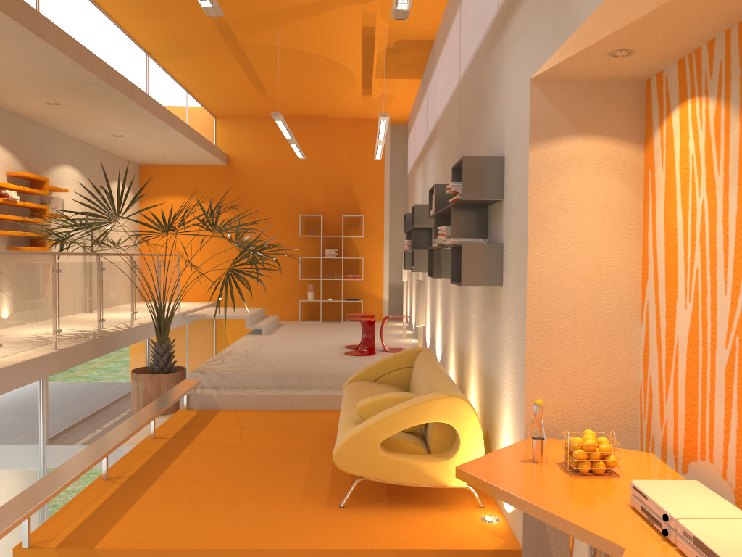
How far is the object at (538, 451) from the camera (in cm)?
291.7
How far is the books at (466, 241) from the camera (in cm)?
413.0
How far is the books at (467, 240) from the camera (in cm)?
414.2
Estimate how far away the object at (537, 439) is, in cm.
290.2
